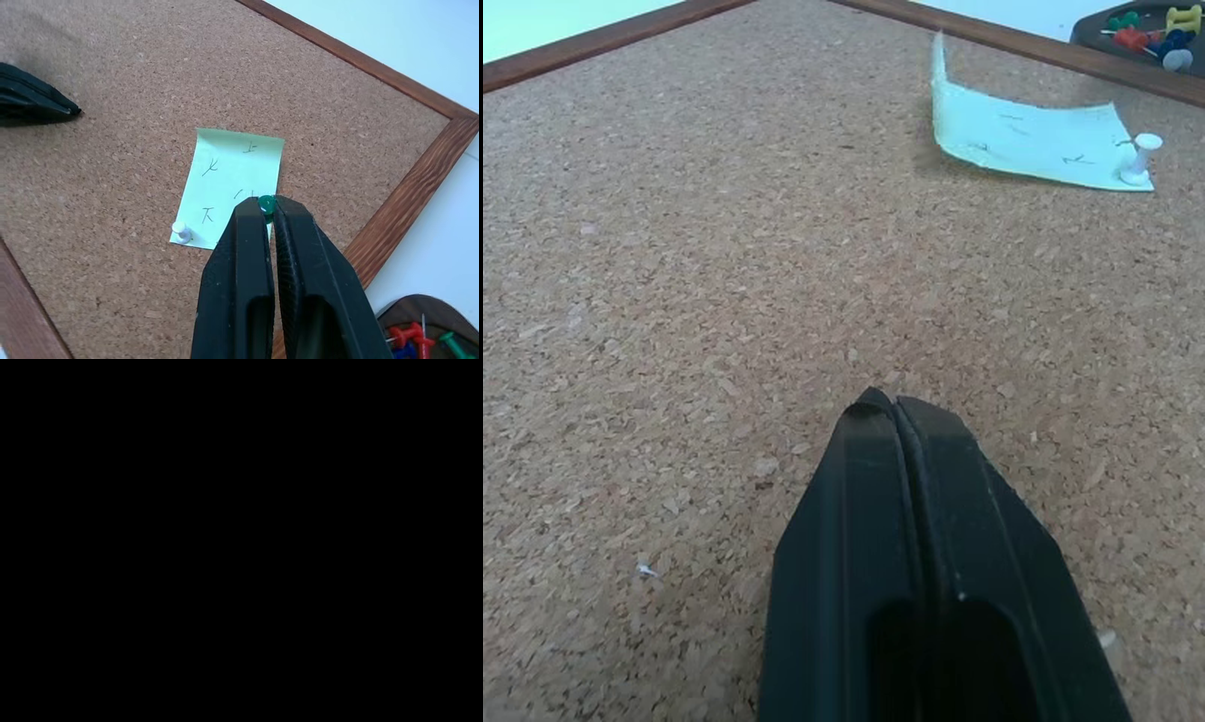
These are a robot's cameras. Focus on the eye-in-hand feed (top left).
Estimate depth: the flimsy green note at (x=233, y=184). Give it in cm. 16.9
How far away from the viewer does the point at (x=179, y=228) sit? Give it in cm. 14.1
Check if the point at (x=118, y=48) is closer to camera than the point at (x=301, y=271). nope
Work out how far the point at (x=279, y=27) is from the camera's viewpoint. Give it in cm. 26.2
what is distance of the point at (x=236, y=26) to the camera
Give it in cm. 26.0
